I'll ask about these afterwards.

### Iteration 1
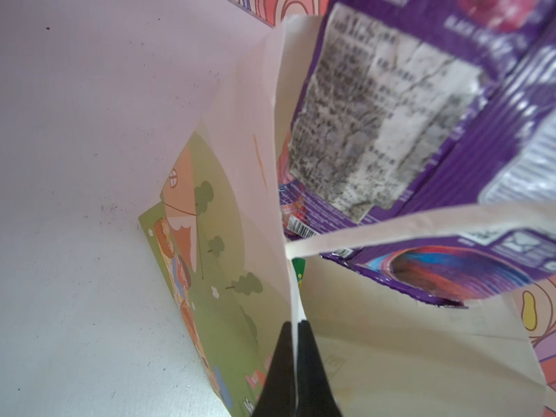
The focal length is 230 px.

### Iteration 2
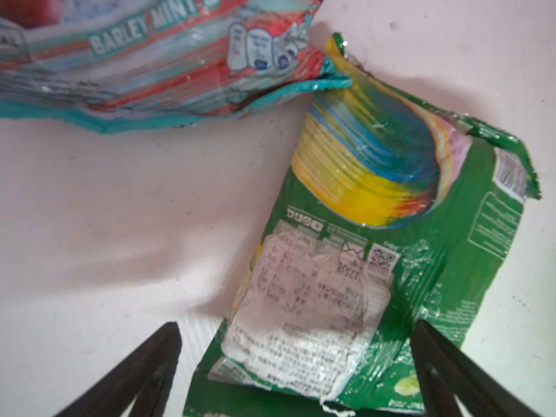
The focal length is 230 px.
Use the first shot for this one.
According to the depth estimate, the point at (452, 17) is 4.1 cm from the camera.
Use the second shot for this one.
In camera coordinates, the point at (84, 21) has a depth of 7.5 cm.
